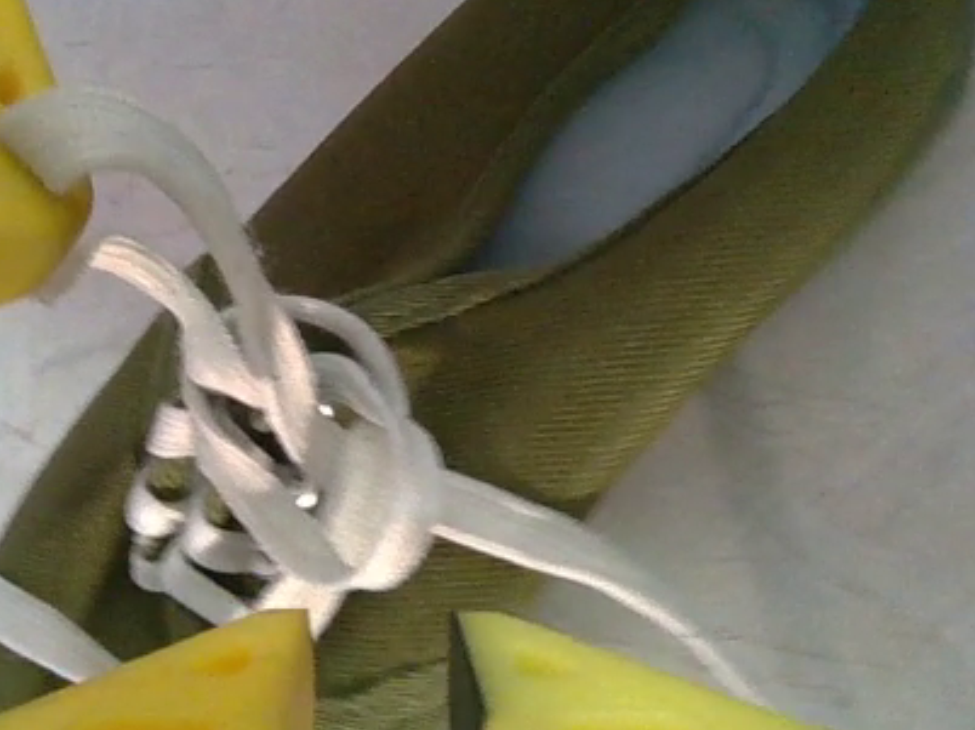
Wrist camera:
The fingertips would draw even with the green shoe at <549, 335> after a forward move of 0.053 m.
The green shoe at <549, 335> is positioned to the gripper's right.
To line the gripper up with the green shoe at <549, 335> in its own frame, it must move 0.008 m up.
